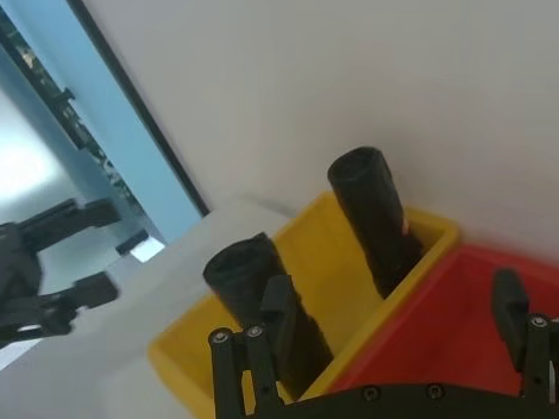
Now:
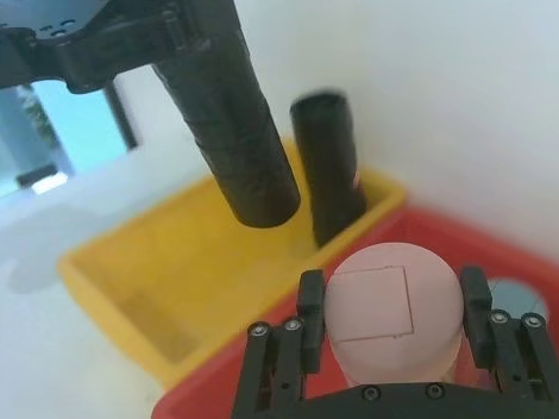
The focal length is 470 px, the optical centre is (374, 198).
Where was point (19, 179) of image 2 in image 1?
[118, 249]
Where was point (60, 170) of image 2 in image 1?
[150, 235]
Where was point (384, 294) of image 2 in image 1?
hidden
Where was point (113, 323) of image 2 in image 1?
[201, 404]
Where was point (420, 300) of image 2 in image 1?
hidden
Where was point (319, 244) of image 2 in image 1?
[382, 293]
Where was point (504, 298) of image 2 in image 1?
out of view
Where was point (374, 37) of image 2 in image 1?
[397, 85]
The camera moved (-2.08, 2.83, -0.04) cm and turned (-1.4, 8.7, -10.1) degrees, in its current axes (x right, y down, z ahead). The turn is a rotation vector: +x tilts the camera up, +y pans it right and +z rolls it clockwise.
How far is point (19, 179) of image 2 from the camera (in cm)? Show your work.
Match in image 1: (118, 249)
Lens distortion: small
Corrected for the turn = (118, 249) rotated by (1.4, -8.7, 10.1) degrees = (12, 185)
Parallax in x = 12 - 19 = -7 px, too small to triangulate
Depth ≈ 235.1 cm
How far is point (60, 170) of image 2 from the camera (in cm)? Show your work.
Match in image 1: (150, 235)
Lens distortion: small
Corrected for the turn = (150, 235) rotated by (1.4, -8.7, 10.1) degrees = (53, 176)
Parallax in x = 53 - 60 = -7 px, too small to triangulate
Depth ≈ 245.6 cm
